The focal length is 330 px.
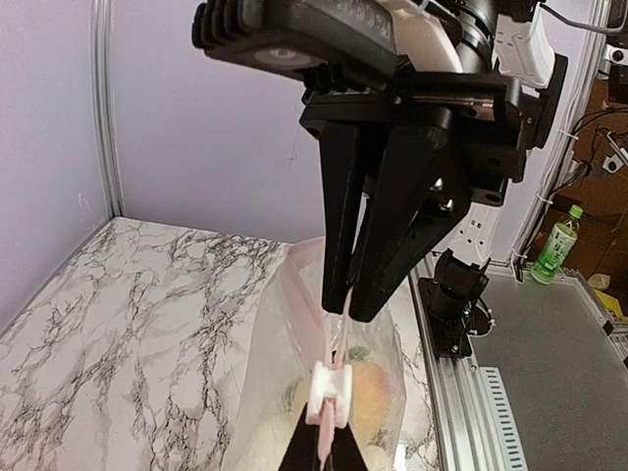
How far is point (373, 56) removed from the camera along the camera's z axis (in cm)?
7.7

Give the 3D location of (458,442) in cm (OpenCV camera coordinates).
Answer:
(18.8, 27.1, 36.7)

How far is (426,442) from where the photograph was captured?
367mm

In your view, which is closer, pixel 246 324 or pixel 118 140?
pixel 246 324

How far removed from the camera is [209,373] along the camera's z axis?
42.1 centimetres

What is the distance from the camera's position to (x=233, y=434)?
1.159 ft

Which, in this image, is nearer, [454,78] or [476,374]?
[454,78]

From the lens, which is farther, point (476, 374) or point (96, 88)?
point (96, 88)

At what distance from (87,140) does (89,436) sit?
594mm

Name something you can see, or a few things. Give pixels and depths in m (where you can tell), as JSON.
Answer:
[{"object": "green bottle", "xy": [556, 244], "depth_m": 0.644}, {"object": "pink zipper", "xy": [340, 335]}]

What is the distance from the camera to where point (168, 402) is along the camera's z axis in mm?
369

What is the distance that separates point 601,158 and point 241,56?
90.9 centimetres

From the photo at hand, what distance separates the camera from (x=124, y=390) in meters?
0.367

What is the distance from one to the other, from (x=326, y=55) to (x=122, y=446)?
44.6cm

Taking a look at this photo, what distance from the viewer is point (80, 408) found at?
32.4 centimetres

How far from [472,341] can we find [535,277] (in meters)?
0.338

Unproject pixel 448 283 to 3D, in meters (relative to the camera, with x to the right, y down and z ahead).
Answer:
(0.205, 0.065, 0.499)

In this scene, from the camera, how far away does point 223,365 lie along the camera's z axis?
437 millimetres
